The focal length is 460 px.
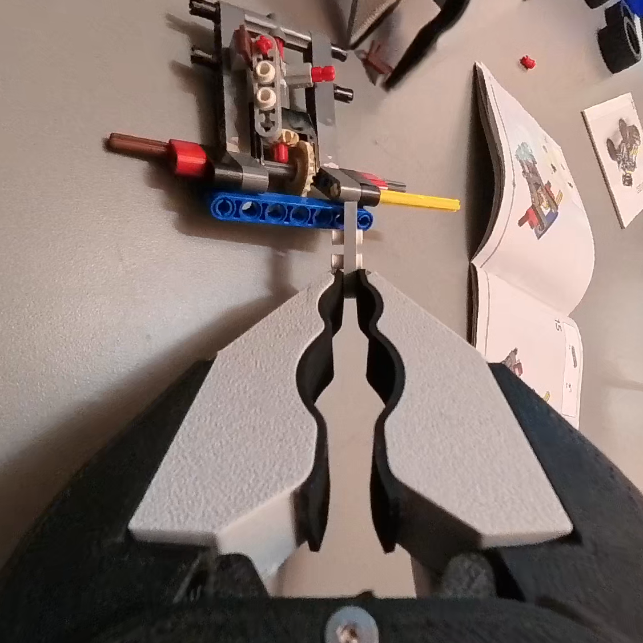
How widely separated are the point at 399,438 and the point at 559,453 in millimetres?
26

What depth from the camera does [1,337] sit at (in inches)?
4.37

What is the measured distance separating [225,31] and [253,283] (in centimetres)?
7.9

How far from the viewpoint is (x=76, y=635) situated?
5.5cm

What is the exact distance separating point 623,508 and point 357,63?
7.82 inches

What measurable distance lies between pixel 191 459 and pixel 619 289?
38.1 cm

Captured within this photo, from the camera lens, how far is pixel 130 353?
5.00 inches

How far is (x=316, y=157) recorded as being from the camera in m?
0.156

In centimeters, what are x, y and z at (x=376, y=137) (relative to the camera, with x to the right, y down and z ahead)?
(2.5, -8.1, 20.1)

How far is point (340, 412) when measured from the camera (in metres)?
0.166

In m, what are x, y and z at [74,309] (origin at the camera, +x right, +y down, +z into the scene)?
(-0.062, -0.003, 0.121)

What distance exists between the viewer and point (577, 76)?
36.6cm

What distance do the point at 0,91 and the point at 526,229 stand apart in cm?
22.2

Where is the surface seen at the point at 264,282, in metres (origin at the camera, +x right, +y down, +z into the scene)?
(-0.018, -0.013, 0.156)

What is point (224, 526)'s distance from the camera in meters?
0.066

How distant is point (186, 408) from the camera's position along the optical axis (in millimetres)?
85

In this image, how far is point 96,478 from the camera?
0.073 meters
